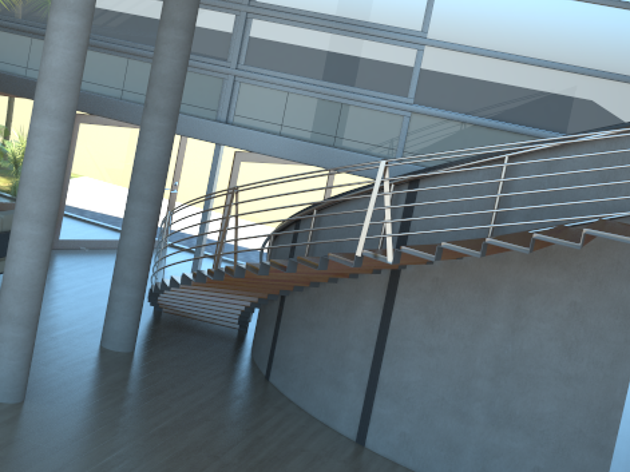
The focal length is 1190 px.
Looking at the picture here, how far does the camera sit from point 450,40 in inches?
605

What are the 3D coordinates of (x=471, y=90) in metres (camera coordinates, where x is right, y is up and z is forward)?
(2.01, 1.88, 15.42)

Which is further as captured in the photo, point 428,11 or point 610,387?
point 428,11

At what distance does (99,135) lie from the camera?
16815mm

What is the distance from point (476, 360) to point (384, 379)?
98cm

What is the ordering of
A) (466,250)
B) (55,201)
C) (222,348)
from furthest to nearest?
(222,348) > (55,201) > (466,250)

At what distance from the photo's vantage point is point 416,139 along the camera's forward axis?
15621 millimetres

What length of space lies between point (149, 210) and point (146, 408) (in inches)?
89.4

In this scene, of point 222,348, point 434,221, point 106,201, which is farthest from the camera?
point 106,201

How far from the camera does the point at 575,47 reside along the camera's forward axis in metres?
15.1

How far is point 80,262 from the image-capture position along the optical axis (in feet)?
53.3

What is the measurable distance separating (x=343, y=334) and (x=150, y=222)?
2400 mm

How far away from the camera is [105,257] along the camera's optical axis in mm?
16888

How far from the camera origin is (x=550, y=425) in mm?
10395

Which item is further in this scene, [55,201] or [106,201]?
[106,201]

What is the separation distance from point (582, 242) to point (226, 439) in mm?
3731

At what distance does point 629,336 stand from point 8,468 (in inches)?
201

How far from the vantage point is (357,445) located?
11.3m

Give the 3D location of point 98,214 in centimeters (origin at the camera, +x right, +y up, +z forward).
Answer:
(-316, 30, 1719)

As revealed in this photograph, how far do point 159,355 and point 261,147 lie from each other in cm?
400

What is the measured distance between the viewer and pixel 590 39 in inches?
595

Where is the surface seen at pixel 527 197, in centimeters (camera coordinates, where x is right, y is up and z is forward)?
(180, 34, 1032)
